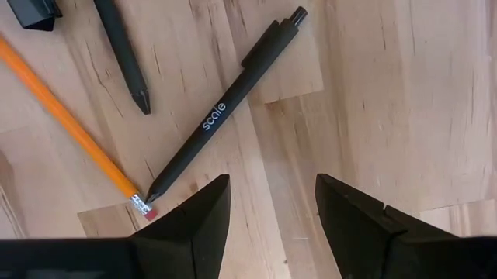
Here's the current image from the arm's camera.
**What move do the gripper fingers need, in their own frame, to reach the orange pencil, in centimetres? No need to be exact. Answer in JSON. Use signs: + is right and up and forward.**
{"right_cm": -14, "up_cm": 4, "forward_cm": 5}

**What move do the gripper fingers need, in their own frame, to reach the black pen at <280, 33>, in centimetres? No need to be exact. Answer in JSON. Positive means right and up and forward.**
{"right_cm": 0, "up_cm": 6, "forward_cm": 5}

